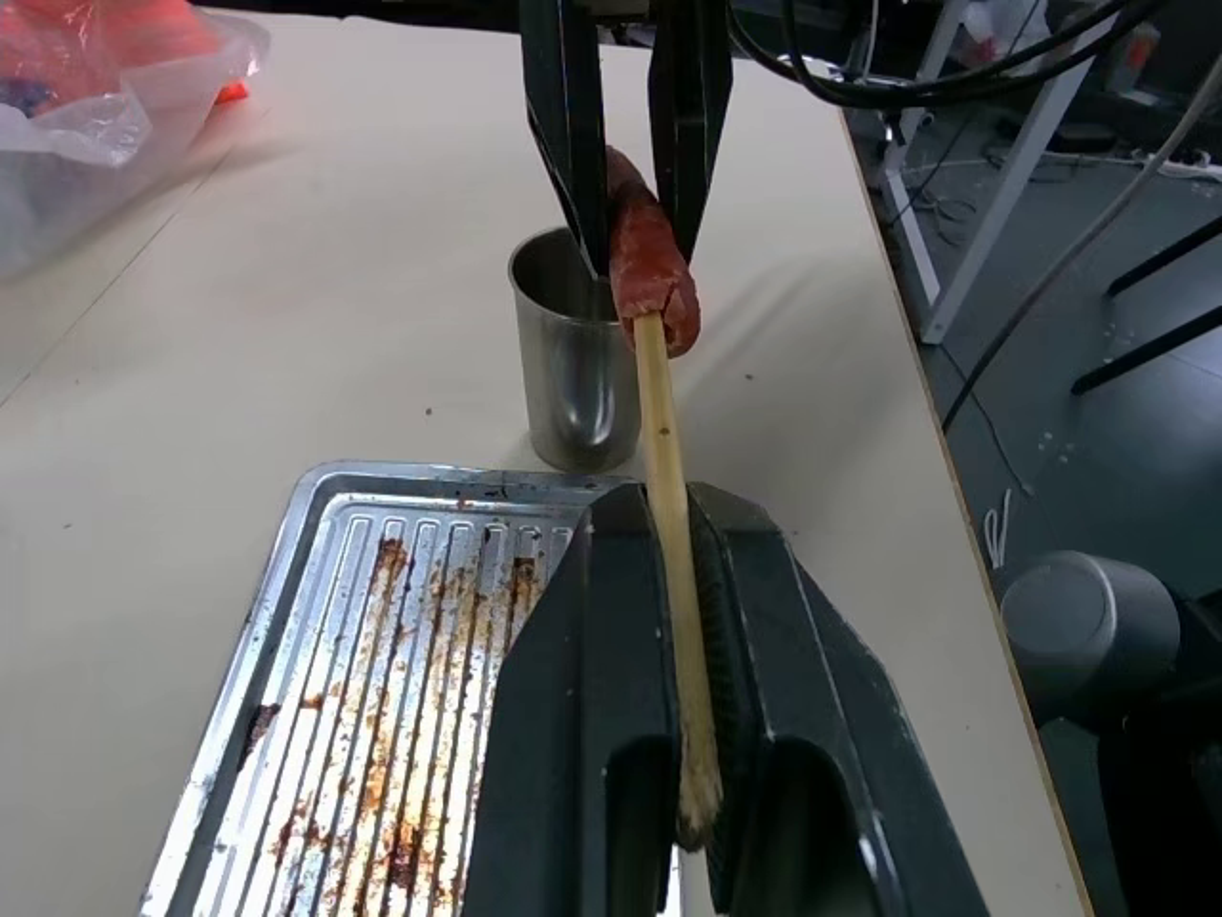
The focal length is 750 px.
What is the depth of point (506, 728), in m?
0.061
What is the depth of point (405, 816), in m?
0.209
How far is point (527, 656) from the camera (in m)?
0.067
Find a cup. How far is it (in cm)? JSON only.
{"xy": [579, 363], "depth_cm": 26.6}
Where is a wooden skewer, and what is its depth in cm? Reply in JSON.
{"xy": [659, 434], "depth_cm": 9.7}
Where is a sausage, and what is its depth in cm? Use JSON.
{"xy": [652, 277], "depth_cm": 12.5}
